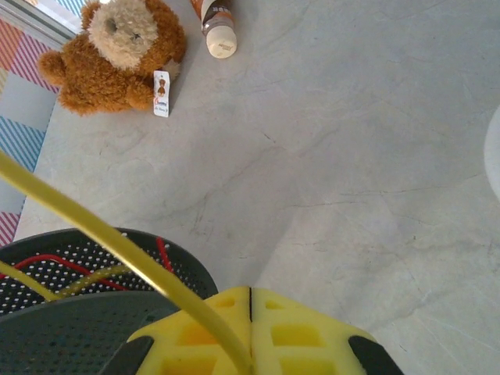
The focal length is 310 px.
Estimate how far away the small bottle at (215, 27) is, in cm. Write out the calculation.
Actual size ≈ 3.5 cm
Edge pixels: (201, 30), (233, 25)
Apparent size = √((233 − 201)² + (30 − 25)²) = 32 px
Distance = focal length × actual size ÷ apparent size = 310 × 3.5 ÷ 32 = 33.9 cm
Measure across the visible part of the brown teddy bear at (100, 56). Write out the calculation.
Actual size ≈ 18.6 cm
Edge pixels: (38, 61), (184, 50)
Apparent size = √((184 − 38)² + (61 − 50)²) = 146 px
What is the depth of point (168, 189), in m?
0.353
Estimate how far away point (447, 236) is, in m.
0.194
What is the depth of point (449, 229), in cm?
19.4
